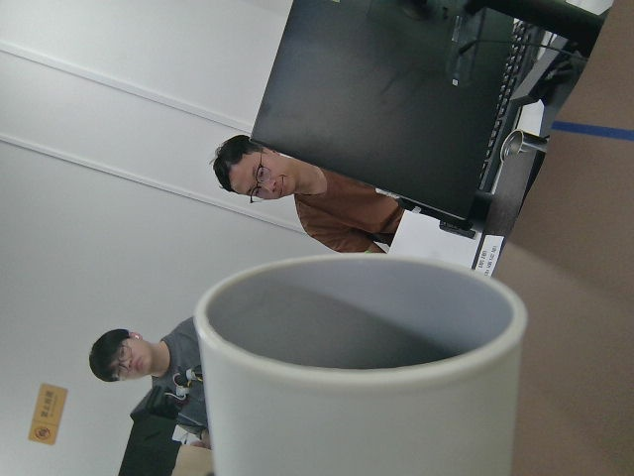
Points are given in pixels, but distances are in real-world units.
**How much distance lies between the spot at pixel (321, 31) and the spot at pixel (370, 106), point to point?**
About 0.116m.

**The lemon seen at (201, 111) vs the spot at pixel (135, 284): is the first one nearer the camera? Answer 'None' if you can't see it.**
None

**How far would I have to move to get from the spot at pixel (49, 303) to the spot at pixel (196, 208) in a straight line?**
The distance is about 0.967m.

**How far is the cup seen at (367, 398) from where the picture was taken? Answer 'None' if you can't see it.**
The cup seen at (367, 398) sits about 0.085m away.

